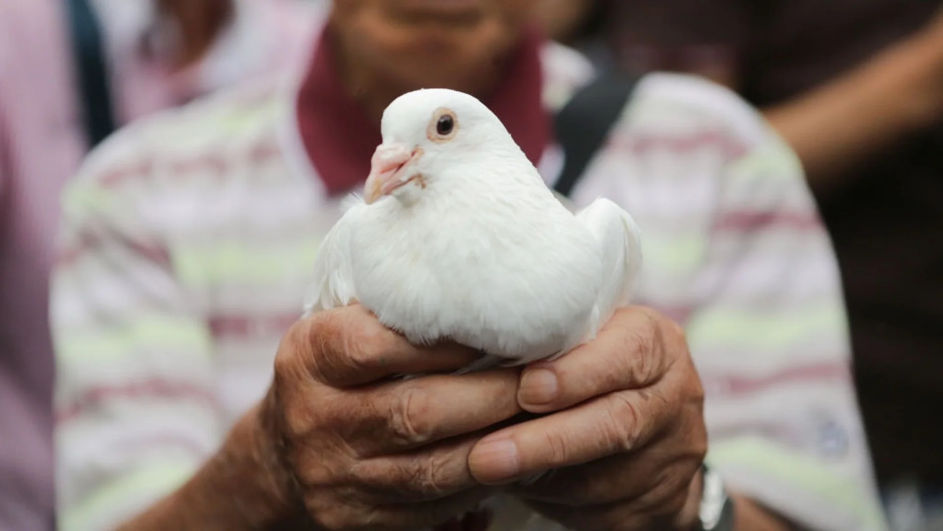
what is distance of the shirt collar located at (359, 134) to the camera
88.5 cm
